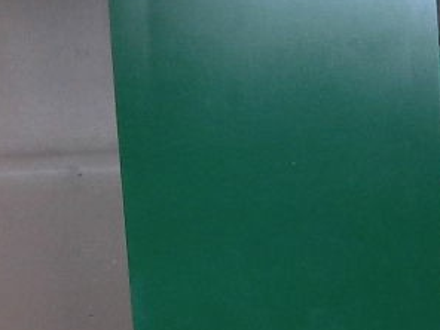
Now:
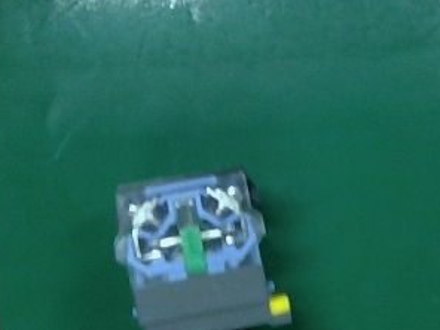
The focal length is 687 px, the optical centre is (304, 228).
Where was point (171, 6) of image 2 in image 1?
out of view
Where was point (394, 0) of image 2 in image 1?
out of view
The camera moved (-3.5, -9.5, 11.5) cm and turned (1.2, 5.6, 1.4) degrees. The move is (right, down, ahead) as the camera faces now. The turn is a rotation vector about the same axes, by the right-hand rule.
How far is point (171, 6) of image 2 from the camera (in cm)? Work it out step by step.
In image 1: out of view, so can't triangulate
Depth ≈ 18.8 cm
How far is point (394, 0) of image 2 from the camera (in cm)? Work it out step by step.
In image 1: out of view, so can't triangulate
Depth ≈ 19.1 cm
